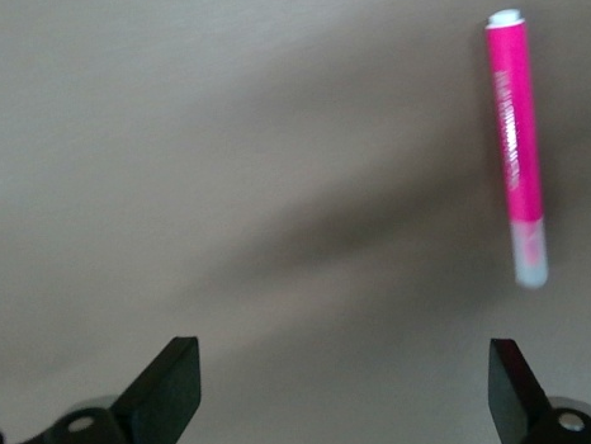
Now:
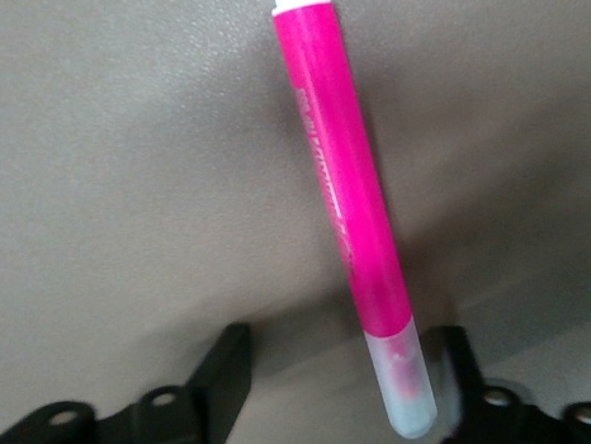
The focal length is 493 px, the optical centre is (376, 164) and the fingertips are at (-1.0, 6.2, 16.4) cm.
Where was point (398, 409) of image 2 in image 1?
[525, 268]
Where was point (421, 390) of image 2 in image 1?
[541, 258]
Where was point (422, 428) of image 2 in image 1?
[538, 282]
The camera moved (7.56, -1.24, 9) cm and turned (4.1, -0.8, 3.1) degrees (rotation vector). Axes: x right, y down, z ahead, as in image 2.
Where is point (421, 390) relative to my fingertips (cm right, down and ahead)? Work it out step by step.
Same point in image 1: (541, 258)
Lens distortion: small
Without the rotation = (541, 258) rotated by (-4.1, 0.8, -3.1) degrees = (557, 286)
Parallax in x = 557 - 421 = 136 px
Pixels from centre = 557 - 376 = 181 px
Depth = (focal length · move right - pixels from centre · move ahead) / parallax = (493 · 7.56 - 181 · 9) / 136 = (3727.08 - 1629) / 136 = 2098.08 / 136 = 15.4 cm
Right of the camera = (x - centre x) · depth / focal length = (421 - 376) · 15.4 / 493 = 1.4 cm
Down from the camera = (y - centre y) · depth / focal length = (390 - 164) · 15.4 / 493 = 7.1 cm
From the fingertips = (right, down, depth) - fingertips = (1.4, 7.1, 15.4) - (-1.0, 6.2, 16.4) = (2.4, 0.9, -1.0) cm
If I closed now, would that point be between the fingertips? maybe
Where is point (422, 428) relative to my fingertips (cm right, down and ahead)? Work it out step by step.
Same point in image 1: (538, 282)
Lens distortion: small
Without the rotation = (538, 282) rotated by (-4.1, 0.8, -3.1) degrees = (556, 311)
Parallax in x = 556 - 422 = 134 px
Pixels from centre = 556 - 376 = 180 px
Depth = (focal length · move right - pixels from centre · move ahead) / parallax = (493 · 7.56 - 180 · 9) / 134 = (3727.08 - 1620) / 134 = 2107.08 / 134 = 15.7 cm
Right of the camera = (x - centre x) · depth / focal length = (422 - 376) · 15.7 / 493 = 1.5 cm
Down from the camera = (y - centre y) · depth / focal length = (428 - 164) · 15.7 / 493 = 8.4 cm
From the fingertips = (right, down, depth) - fingertips = (1.5, 8.4, 15.7) - (-1.0, 6.2, 16.4) = (2.5, 2.2, -0.7) cm
If I closed now, would that point be between the fingertips? no
